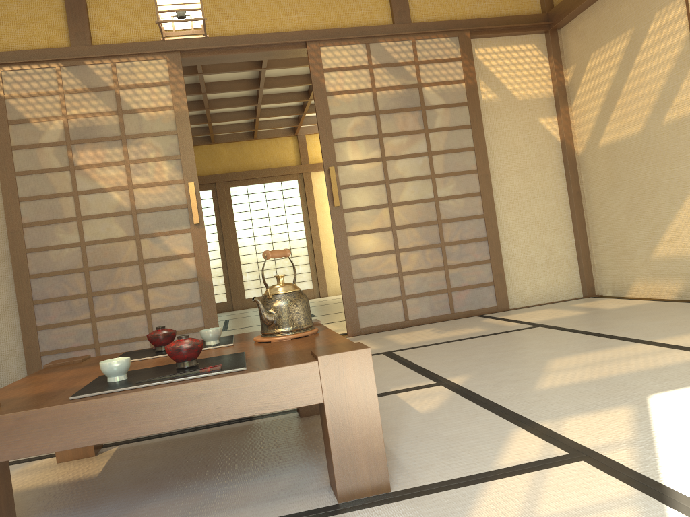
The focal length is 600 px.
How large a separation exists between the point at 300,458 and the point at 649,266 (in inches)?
136

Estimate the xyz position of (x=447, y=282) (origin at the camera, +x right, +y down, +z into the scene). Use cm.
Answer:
(80, 19, 467)

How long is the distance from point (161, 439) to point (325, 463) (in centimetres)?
84

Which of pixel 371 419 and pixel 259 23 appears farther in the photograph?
pixel 259 23

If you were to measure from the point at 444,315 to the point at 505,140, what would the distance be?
5.04ft

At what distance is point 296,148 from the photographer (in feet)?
34.6

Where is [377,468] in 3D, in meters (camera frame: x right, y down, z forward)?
(0.08, 0.50, 1.43)

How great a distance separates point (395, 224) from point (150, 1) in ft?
8.11

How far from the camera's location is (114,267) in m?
4.24

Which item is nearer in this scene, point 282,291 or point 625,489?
point 625,489

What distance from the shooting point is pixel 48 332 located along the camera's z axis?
4153 millimetres

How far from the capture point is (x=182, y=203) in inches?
171

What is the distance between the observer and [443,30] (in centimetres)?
470

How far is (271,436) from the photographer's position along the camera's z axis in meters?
2.07

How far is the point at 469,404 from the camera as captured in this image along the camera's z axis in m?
2.11

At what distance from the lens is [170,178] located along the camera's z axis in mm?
4329

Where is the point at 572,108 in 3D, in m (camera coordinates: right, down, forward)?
(1.88, -1.24, 4.94)

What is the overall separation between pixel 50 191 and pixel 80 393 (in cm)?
325

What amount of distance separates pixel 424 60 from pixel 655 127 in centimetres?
175

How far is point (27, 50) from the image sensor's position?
13.8 ft

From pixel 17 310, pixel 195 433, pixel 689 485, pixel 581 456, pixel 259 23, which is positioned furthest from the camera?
pixel 259 23

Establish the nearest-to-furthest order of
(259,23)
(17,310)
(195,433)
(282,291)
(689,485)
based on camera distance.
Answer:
(689,485)
(282,291)
(195,433)
(17,310)
(259,23)

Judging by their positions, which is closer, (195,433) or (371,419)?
(371,419)
